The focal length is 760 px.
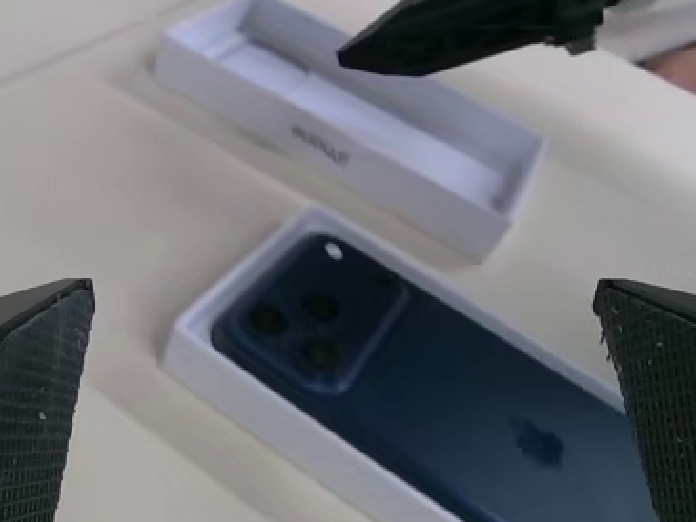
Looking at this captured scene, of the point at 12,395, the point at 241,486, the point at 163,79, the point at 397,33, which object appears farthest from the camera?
the point at 163,79

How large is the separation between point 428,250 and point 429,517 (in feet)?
0.43

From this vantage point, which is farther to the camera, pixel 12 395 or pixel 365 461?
pixel 365 461

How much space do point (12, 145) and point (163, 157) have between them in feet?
0.19

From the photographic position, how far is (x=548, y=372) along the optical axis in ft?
0.87

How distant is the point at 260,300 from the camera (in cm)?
23.6

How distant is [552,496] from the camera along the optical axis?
0.731 feet

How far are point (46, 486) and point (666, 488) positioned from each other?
0.07 m

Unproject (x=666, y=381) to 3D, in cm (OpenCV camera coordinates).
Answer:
(3.6, 1.4, 9.0)

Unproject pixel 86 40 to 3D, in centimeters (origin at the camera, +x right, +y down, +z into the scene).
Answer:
(-12.2, -10.3, 34.0)

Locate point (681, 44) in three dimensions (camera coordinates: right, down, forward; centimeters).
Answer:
(41.0, -26.8, 95.8)

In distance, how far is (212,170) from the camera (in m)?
0.30

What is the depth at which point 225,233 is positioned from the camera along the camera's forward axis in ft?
0.92

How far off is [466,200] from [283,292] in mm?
108

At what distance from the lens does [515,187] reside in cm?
36.6

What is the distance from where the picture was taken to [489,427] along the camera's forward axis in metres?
0.23

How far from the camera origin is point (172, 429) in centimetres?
20.9

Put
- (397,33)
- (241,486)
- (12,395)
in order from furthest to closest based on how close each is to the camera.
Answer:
1. (397,33)
2. (241,486)
3. (12,395)

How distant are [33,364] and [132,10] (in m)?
0.34

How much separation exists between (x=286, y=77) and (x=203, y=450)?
0.737ft

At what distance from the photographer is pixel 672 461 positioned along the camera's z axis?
88 millimetres

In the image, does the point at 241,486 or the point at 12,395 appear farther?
the point at 241,486

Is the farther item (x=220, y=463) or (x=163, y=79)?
(x=163, y=79)
